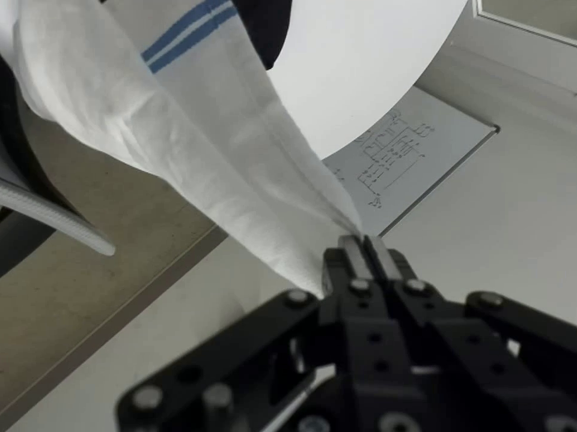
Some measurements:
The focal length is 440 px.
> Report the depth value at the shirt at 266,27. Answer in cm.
69.3 centimeters
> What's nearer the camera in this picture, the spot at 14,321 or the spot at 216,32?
the spot at 216,32
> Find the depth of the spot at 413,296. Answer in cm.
12.7 centimeters
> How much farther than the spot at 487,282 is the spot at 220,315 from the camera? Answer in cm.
30.6 centimeters
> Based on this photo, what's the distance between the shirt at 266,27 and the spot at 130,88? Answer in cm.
54.7 centimeters
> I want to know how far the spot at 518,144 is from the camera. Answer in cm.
152.6 centimeters
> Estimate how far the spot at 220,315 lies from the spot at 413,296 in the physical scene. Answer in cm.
164.5 centimeters
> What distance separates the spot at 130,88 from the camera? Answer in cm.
20.2 centimeters
